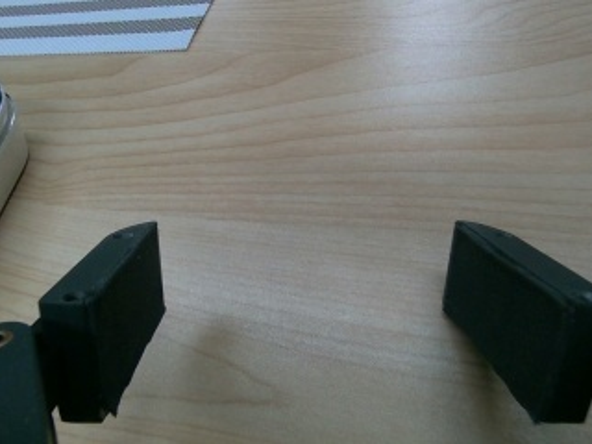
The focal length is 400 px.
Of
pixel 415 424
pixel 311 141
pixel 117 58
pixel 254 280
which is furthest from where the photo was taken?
pixel 117 58

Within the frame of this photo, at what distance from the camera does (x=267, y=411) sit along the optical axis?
9.8 centimetres

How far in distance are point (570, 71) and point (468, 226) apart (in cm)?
9.6

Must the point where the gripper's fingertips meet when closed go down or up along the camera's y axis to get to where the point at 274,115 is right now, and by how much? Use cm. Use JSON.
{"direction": "up", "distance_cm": 4.7}

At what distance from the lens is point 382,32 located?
6.63 inches

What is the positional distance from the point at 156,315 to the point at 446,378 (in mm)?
70

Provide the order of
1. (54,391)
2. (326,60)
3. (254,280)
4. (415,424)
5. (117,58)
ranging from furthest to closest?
(117,58), (326,60), (254,280), (415,424), (54,391)

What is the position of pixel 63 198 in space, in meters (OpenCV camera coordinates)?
(-0.087, -0.009, 0.146)

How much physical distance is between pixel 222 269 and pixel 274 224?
0.021 metres

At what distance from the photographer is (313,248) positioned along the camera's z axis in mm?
120

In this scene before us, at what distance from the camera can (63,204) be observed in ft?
0.473

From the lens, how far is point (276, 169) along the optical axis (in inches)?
5.44

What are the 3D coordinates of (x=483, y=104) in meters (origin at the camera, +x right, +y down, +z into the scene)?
(0.063, -0.040, 0.139)

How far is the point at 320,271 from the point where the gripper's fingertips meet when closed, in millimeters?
10

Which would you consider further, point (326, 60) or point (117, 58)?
point (117, 58)

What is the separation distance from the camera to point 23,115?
177 millimetres

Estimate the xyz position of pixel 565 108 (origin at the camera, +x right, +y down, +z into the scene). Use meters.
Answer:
(0.086, -0.037, 0.134)

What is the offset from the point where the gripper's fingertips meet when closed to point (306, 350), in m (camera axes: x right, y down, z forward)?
(0.001, 0.027, -0.008)

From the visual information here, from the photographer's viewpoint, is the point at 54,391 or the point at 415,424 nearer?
the point at 54,391

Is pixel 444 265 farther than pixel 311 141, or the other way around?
pixel 311 141

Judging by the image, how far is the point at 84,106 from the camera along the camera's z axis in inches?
6.84

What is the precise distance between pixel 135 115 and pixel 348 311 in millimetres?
120

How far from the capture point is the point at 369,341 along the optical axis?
0.104 m

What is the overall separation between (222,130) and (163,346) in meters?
0.082

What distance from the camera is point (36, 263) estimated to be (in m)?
0.131

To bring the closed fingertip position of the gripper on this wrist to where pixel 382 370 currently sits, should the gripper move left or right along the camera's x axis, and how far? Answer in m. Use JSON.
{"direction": "right", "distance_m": 0.019}

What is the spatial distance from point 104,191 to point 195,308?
63mm
